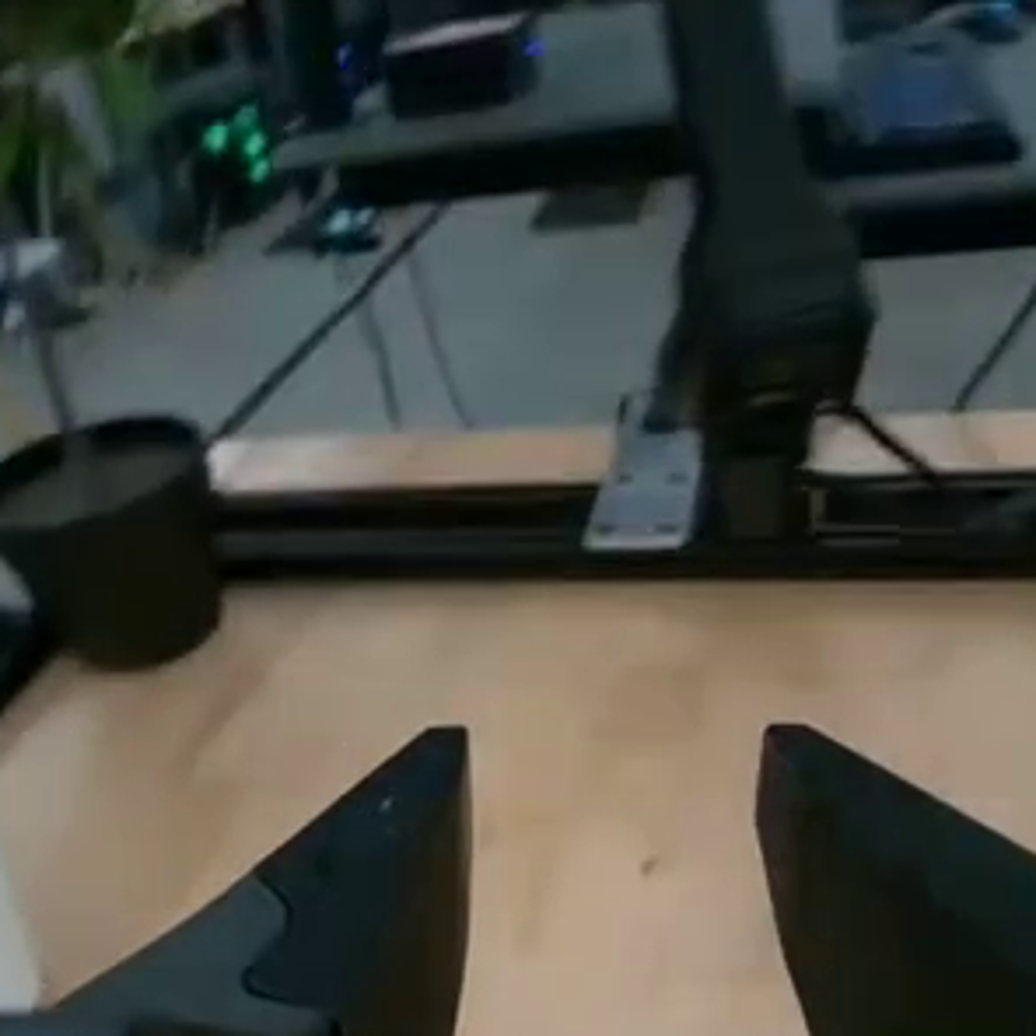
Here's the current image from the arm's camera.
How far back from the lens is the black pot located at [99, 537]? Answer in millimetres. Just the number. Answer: 532
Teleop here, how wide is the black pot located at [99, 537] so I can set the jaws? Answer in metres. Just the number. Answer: 0.094
